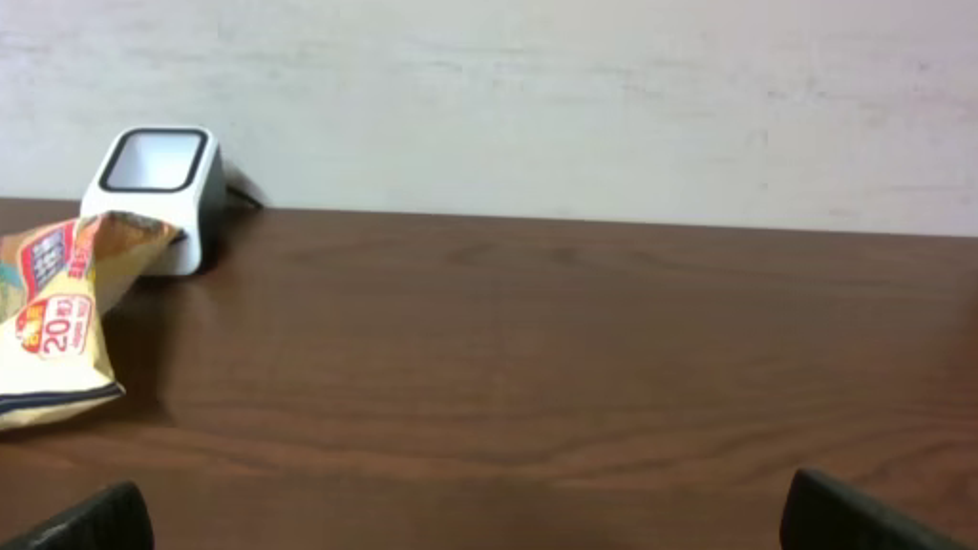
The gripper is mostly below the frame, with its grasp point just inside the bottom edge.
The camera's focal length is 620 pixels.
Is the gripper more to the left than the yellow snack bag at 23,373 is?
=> No.
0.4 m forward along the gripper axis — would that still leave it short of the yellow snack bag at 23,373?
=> No.
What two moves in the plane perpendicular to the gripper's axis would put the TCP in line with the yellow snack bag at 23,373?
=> Left by 0.214 m; down by 0.082 m.
